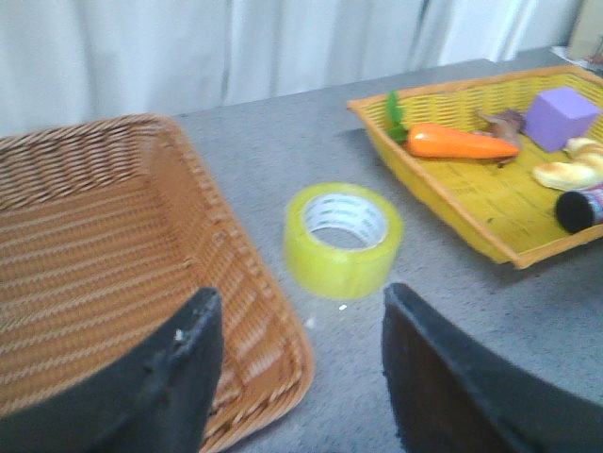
If the items were numbered upward starting from the bottom of the picture, which of the orange carrot or the tape gets the smaller number?
The tape.
If this photo were cut into a left photo and a right photo, which one, left or right, would the orange carrot mostly be missing from?
Left.
A vertical partition drawn in the image halfway between the orange carrot and the tape splits the picture in two. Which part holds the tape: right or left?
Left.
